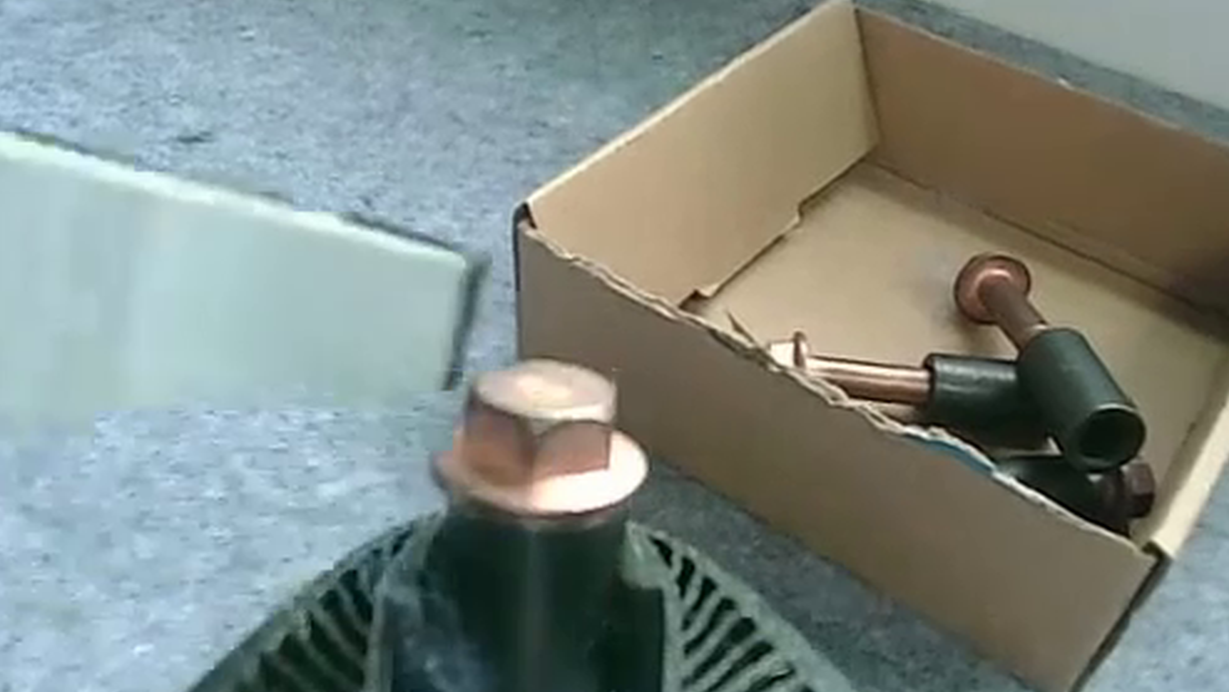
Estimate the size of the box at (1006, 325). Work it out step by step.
Real size ≈ 15.2 cm
Edge pixels: (661, 113), (1224, 459)
Size in the image = √((1224 - 661)² + (459 - 113)²) = 661 px
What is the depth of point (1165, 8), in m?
0.418
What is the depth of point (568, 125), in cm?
38.5
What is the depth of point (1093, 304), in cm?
32.4
